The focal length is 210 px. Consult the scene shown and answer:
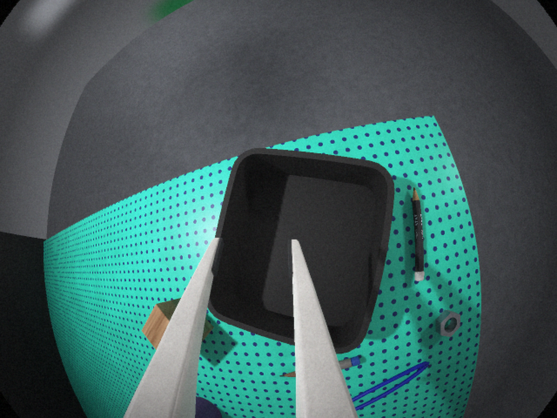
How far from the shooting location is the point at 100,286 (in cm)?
27.8

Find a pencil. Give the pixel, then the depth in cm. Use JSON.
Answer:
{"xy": [418, 237], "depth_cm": 16.8}

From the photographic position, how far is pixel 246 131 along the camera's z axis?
1153 millimetres

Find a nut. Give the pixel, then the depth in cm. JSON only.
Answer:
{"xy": [451, 326], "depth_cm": 14.1}

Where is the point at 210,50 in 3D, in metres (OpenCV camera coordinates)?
(-0.639, -1.477, 1.467)

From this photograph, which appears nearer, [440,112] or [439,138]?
[439,138]

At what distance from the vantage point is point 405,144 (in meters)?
0.195

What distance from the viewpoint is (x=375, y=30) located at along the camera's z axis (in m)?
1.094

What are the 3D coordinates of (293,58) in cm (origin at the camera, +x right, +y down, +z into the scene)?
(10.8, -106.1, 119.4)

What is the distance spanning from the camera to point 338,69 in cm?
109.2

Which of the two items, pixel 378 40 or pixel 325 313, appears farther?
pixel 378 40

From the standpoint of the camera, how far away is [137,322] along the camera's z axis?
0.791 feet

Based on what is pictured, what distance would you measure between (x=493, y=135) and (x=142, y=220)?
5.685 feet

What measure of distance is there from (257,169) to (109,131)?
2.548 m

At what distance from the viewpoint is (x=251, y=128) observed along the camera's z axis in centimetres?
114.9

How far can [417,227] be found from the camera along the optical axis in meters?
0.170

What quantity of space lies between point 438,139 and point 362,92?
1.077 meters

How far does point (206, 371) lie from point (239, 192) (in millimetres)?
236

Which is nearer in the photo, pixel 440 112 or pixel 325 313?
pixel 325 313

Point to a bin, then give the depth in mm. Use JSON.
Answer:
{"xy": [324, 230], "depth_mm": 199}
